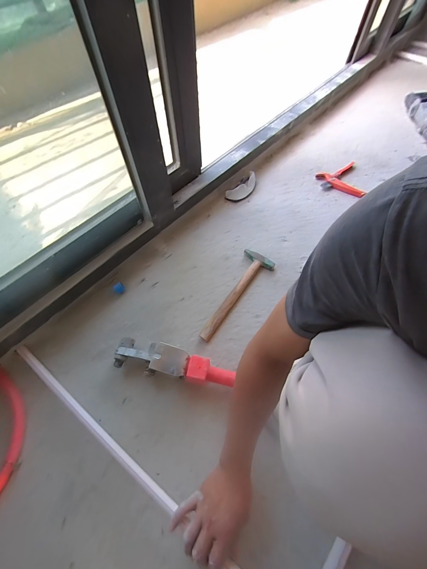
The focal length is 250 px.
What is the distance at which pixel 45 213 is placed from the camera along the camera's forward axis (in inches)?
35.89

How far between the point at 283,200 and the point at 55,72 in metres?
1.368

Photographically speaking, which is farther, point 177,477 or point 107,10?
point 177,477

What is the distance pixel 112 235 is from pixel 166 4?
0.481m

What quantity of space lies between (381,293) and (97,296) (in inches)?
26.03

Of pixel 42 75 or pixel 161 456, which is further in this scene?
pixel 42 75

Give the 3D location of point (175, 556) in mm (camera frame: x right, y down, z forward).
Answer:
(-70, 502, 464)

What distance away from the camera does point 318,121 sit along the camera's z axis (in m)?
1.157

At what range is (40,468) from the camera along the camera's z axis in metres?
0.518

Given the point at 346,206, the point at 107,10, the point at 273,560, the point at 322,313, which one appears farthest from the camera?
the point at 346,206

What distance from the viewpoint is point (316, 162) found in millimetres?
995

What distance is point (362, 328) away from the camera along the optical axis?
0.826ft

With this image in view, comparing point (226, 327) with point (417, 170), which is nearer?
point (417, 170)

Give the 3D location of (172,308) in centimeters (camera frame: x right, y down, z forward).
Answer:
(-11.5, 6.6, 70.2)

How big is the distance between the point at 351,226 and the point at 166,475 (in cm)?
58.2

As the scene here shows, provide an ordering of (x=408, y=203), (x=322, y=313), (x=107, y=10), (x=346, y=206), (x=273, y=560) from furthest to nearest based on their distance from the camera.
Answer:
(x=346, y=206) > (x=273, y=560) > (x=107, y=10) > (x=322, y=313) > (x=408, y=203)

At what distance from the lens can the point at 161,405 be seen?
22.74 inches

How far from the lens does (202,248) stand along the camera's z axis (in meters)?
0.796

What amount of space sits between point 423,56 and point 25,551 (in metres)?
2.528

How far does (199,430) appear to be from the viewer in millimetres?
567

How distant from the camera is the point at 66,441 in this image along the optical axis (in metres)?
0.542

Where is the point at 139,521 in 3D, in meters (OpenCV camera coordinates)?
(-0.145, 0.462, 0.488)

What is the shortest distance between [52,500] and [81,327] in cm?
34.8
